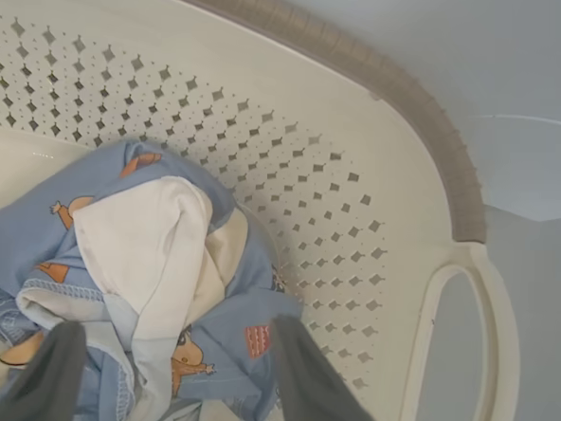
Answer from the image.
Input: Estimate how far the surface at (82,71) lies from the surface at (5,350) in the physical scene.
[A] 9.9 inches
[B] 5.3 inches
[C] 2.8 inches
Output: [B]
Input: Estimate how far the surface at (48,201) lies from the surface at (527,415) in the physical scene.
[A] 9.9 inches
[B] 14.0 inches
Output: [B]
Input: Estimate how far the surface at (449,197) lies from the surface at (153,328) in the physical scene.
[A] 9.4 inches
[B] 2.5 inches
[C] 4.8 inches
[D] 1.3 inches
Output: [C]
Input: the depth at the surface at (153,328)?
[A] 7.3 inches
[B] 11.1 inches
[C] 4.8 inches
[D] 3.2 inches
Output: [A]
Input: whats closer to the camera the surface at (409,155) or the surface at (527,415)
[A] the surface at (409,155)
[B] the surface at (527,415)
Output: [A]
